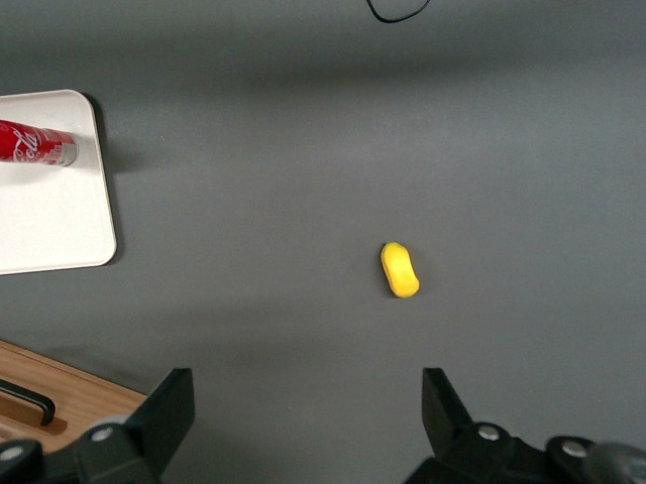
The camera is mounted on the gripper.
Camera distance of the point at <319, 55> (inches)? about 22.4 inches
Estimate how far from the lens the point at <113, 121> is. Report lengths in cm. about 58.1 centimeters
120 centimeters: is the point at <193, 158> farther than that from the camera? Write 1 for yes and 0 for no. 0
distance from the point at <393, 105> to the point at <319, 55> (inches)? about 5.1 inches
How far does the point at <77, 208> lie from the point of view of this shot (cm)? about 59.9 centimeters
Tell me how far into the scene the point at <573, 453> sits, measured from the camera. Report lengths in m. about 0.085 meters
